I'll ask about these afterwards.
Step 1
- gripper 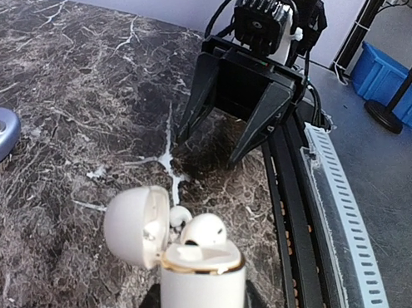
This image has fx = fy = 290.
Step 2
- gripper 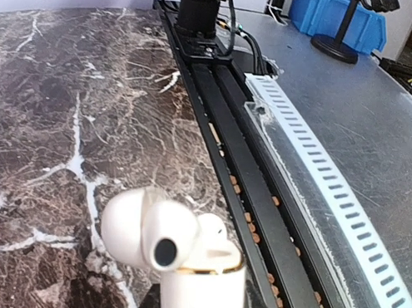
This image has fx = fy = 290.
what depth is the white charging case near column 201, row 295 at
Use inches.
2 inches.
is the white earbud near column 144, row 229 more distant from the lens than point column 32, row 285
No.
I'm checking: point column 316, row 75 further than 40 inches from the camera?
No.
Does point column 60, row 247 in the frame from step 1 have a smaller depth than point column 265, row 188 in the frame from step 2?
Yes.
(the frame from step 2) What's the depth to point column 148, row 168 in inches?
9 inches.
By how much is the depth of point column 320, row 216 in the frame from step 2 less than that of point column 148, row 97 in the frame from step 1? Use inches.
5 inches.
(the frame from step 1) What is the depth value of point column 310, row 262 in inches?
10 inches.
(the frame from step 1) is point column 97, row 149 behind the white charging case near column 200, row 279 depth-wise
Yes.
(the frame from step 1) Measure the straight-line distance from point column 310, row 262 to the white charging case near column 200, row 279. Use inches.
9 inches.
